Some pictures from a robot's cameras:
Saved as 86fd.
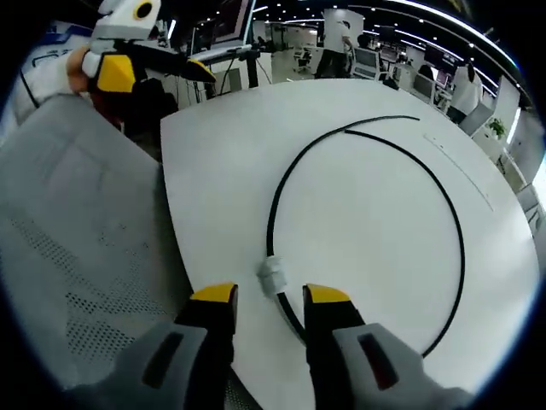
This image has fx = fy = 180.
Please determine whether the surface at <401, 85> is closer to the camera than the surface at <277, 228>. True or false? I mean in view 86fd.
False
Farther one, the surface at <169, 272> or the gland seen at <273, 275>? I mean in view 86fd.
surface at <169, 272>
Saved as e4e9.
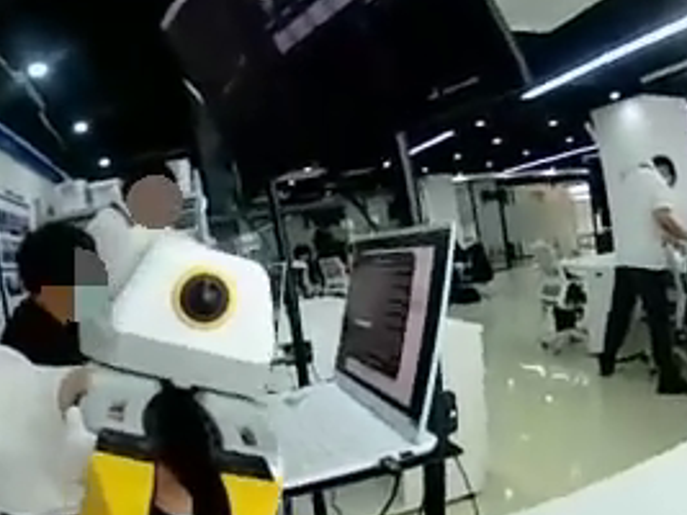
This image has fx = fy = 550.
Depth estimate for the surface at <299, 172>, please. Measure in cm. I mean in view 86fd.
23.3
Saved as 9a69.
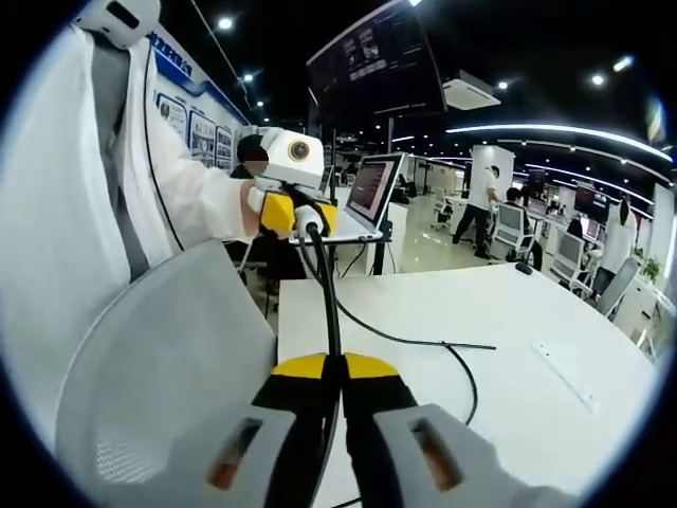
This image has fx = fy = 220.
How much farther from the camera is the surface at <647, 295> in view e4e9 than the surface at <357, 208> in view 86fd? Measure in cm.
298.8
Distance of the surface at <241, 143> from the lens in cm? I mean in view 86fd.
28.1
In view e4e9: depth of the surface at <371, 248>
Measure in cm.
81.4
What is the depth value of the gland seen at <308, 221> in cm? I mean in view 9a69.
15.9
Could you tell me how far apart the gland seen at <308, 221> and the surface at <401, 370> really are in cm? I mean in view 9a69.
33.5
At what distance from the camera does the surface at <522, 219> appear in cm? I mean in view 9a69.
193.9
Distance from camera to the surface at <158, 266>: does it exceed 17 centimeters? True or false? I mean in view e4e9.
True
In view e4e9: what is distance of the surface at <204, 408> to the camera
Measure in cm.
22.1
